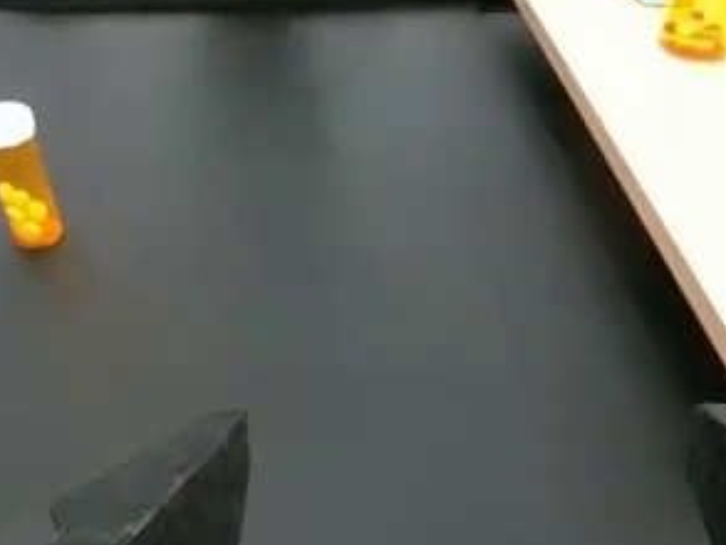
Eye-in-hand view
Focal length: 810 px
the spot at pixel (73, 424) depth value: 0.296m.
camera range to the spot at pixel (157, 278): 0.355m.
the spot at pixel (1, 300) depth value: 0.343m.
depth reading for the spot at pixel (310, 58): 0.505m.
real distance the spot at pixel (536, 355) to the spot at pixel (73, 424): 0.181m.
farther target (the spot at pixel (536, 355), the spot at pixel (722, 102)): The spot at pixel (722, 102).
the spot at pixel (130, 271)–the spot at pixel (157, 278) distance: 0.014m.
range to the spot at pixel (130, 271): 0.359m.
